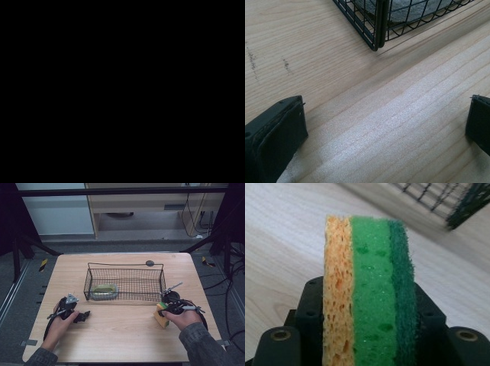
[request] camera to pixel <483, 292> distance pls
[A] 27.6 cm
[B] 40.2 cm
[C] 18.9 cm
[D] 13.0 cm
[reply] C
[request] Tell me which of pixel <268, 216> and pixel <473, 337> is more distant from the lens.
[A] pixel <268, 216>
[B] pixel <473, 337>
[reply] A
[request] What's the camera's distance to pixel <265, 186>?
[A] 19.3 cm
[B] 31.3 cm
[reply] A
[request] Please estimate how far pixel <265, 186> lies from pixel <428, 245>.
[A] 13.9 cm
[B] 24.9 cm
[C] 44.6 cm
[reply] A
[request] does the camera sit more than 50 cm from pixel <346, 183>
[A] No
[B] Yes
[reply] A
[request] Guess how far pixel <428, 245> is from the lens.
[A] 10.9 cm
[B] 19.3 cm
[reply] B
[request] Does pixel <427, 229> fall at a range of less than 30 cm from the camera?
[A] Yes
[B] No
[reply] A
